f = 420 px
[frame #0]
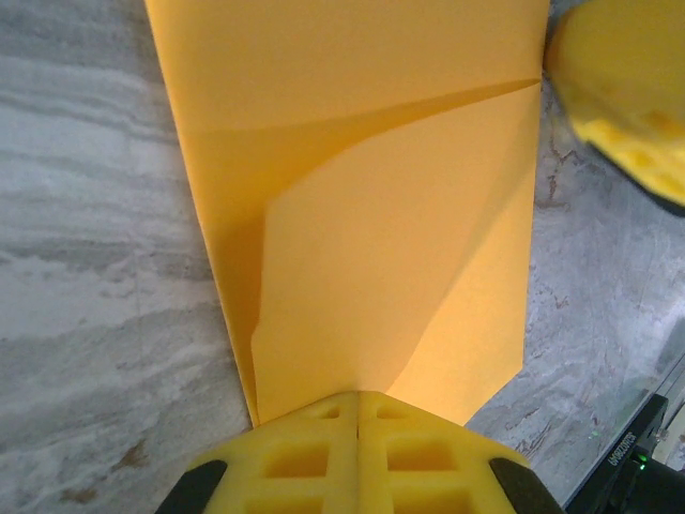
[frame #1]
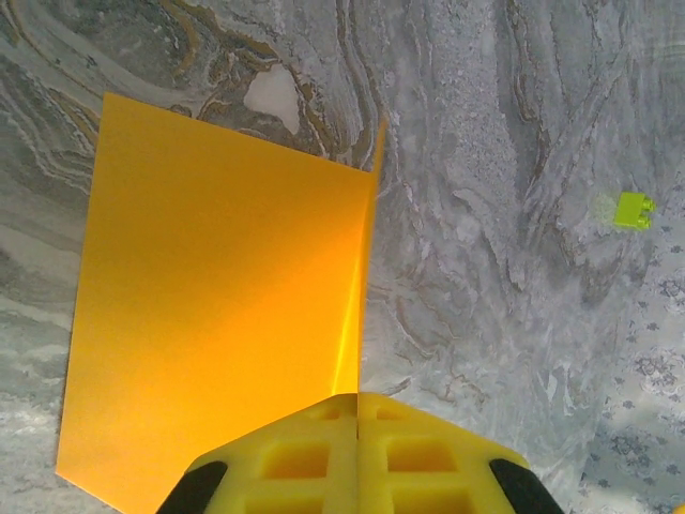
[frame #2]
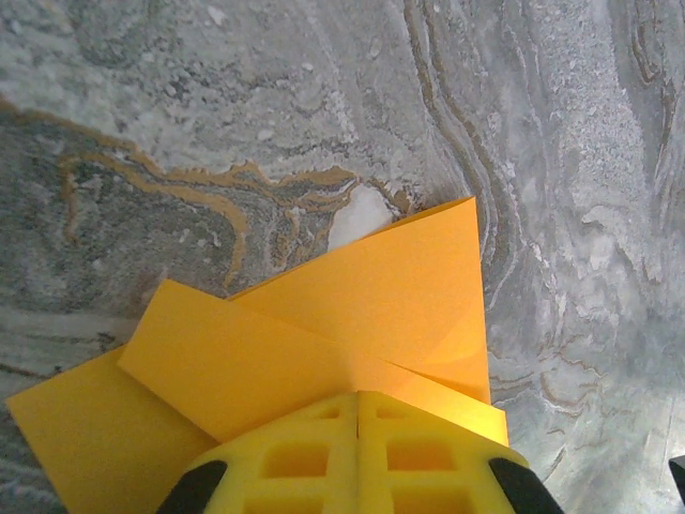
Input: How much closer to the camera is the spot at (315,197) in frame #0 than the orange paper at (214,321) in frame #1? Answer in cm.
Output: 5.7 cm
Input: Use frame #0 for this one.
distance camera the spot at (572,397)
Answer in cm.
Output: around 20.4 cm
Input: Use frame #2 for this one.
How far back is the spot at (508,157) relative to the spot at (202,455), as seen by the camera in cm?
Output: around 5.5 cm
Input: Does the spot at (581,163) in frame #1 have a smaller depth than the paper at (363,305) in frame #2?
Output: no
